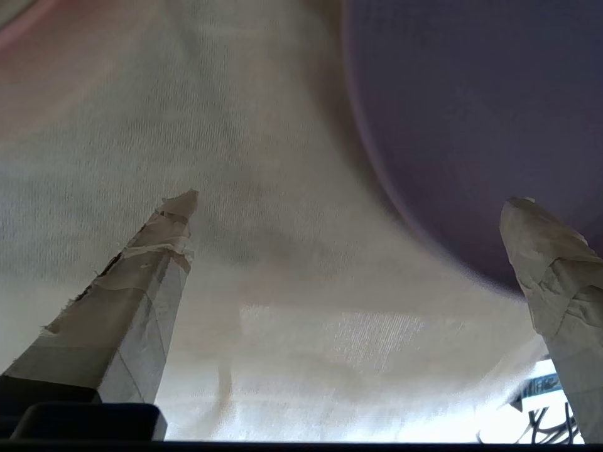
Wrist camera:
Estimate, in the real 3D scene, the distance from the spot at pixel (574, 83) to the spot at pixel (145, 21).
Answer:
18.5 centimetres
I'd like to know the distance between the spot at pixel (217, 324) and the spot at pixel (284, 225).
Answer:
5.7 centimetres
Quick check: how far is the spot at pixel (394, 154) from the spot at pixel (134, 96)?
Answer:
9.6 centimetres
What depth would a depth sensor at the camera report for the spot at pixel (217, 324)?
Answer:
18.4 centimetres
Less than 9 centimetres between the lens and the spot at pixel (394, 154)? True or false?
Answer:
False
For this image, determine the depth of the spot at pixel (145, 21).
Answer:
13.7 centimetres
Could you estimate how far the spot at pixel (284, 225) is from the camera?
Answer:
16.5 centimetres
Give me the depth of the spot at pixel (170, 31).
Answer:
14.0 centimetres
